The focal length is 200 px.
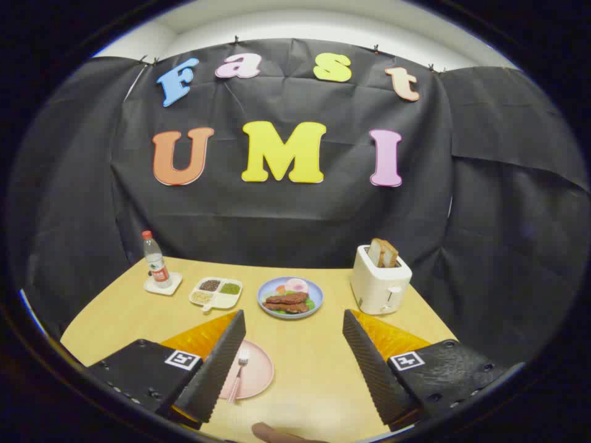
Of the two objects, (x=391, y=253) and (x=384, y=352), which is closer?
(x=384, y=352)

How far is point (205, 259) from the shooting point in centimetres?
84.7

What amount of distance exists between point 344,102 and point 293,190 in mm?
535

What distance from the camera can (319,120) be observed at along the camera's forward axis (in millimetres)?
746

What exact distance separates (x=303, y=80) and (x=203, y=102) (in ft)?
1.570

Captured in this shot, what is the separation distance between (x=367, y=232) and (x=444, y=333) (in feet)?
2.042

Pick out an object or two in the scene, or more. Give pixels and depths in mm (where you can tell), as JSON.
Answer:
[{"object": "white toaster", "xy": [380, 280], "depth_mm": 450}, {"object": "small white coaster", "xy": [163, 284], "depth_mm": 511}, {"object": "water bottle", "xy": [155, 260]}, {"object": "white divided tray", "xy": [216, 292], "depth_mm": 547}]

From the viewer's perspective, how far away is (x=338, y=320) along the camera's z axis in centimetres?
47.5

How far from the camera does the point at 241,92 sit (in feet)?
2.253

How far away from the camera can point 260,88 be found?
0.689 meters

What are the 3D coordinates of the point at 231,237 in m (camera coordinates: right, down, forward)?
(-0.281, 0.081, 0.834)

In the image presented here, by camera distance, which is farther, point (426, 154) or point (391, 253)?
point (426, 154)

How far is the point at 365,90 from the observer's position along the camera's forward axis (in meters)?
0.709

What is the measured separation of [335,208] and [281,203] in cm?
22.9

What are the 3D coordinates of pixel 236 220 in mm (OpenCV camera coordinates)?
(-252, -5, 819)

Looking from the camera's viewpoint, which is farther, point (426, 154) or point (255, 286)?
point (426, 154)

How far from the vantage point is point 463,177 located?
0.705 metres

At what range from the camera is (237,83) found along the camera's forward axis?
0.670 metres
